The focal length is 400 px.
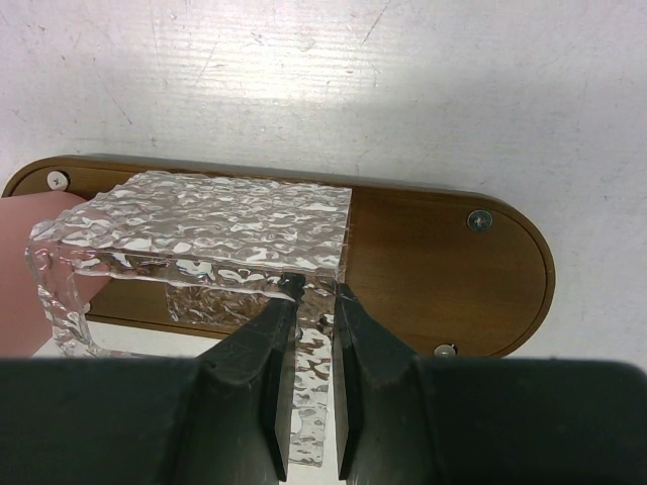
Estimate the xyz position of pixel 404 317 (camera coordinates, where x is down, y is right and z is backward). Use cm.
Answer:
(4.2, 4.6, -21.7)

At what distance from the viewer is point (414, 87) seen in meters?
0.201

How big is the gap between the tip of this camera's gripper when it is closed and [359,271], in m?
0.066

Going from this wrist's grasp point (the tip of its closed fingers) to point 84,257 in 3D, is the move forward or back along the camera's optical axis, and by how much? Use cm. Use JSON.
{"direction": "back", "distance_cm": 2.7}

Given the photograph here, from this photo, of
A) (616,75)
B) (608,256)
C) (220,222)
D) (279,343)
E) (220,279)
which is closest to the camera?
(279,343)

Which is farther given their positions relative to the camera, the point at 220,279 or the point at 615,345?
the point at 615,345

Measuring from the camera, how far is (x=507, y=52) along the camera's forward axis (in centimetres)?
19.0

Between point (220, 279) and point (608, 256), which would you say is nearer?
point (220, 279)

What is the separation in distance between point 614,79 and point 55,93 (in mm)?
295

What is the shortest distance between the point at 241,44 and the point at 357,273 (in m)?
0.133

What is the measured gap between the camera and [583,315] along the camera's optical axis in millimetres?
231

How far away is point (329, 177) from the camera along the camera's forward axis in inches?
8.73

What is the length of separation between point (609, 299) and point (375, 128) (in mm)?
166

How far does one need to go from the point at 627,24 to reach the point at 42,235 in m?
0.254

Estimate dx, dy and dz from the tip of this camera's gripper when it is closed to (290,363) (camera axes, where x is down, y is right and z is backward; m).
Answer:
(0.012, -0.005, 0.048)

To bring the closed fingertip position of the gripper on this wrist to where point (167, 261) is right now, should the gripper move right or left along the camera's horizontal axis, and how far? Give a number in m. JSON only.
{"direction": "left", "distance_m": 0.044}

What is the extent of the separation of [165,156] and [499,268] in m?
0.193

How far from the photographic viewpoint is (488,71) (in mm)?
194

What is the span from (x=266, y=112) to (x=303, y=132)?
23mm

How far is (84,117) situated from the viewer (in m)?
0.227

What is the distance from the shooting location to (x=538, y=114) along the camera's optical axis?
19.8 cm

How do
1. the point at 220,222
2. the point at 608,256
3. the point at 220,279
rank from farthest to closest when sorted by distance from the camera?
the point at 608,256
the point at 220,222
the point at 220,279

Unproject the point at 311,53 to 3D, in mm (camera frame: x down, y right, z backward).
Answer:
(-96, -5, -201)

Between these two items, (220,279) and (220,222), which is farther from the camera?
(220,222)

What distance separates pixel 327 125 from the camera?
212 mm

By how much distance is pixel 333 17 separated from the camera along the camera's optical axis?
7.66 inches

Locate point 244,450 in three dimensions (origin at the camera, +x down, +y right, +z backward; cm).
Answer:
(3.0, -1.1, -5.6)
